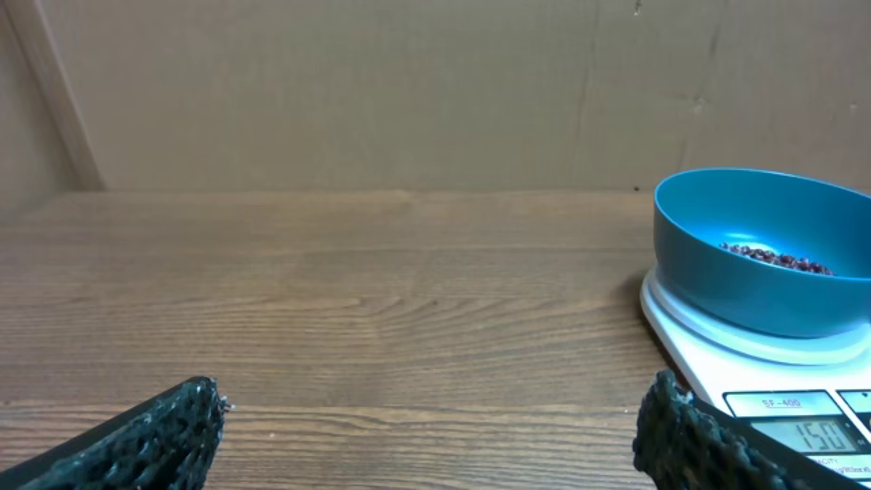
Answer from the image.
Tell me which is closer to the gripper: the blue bowl seen at x=799, y=217 or the display seen at x=809, y=436.
display
Determine whether the scale seen at x=787, y=383 is within 20 cm of the end-effector fingertips. Yes or no?
No
